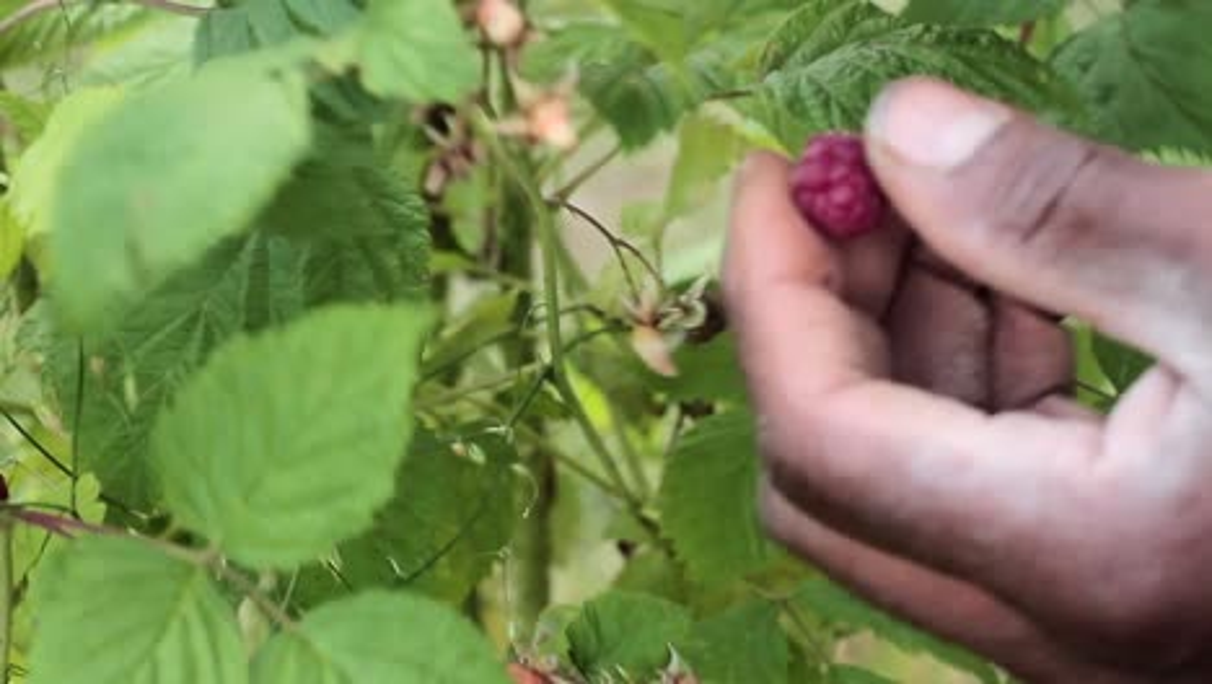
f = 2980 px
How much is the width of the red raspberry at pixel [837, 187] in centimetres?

That'd be about 1.7 cm.

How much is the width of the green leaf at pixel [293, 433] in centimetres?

That'd be about 4.6 cm.

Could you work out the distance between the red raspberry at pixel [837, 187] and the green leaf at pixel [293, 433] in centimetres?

Around 9.5 cm.

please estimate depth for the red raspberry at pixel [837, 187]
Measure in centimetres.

46.2 cm, roughly.

